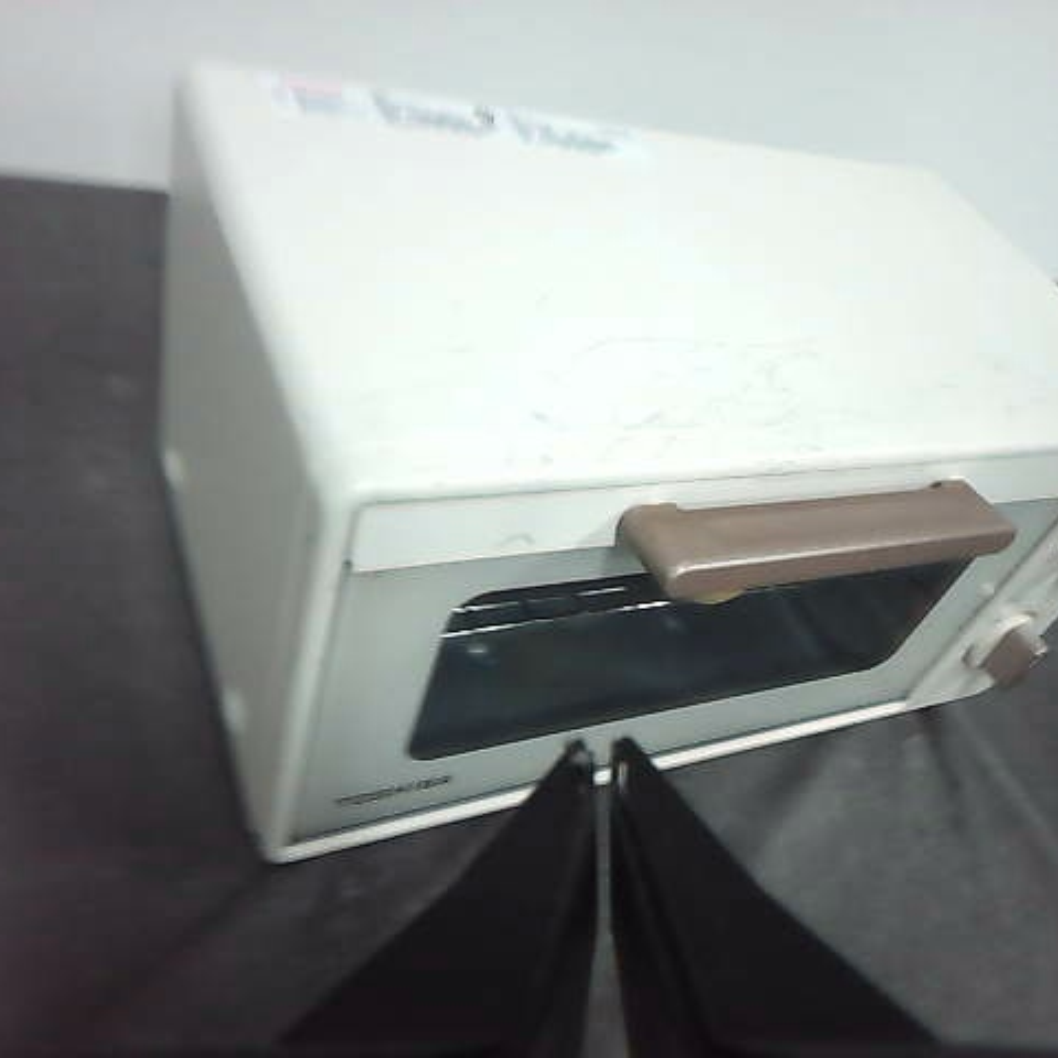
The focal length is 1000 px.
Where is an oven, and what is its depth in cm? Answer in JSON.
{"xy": [633, 375], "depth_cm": 29.8}
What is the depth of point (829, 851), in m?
0.453
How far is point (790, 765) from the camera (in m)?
0.483
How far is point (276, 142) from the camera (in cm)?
33.1
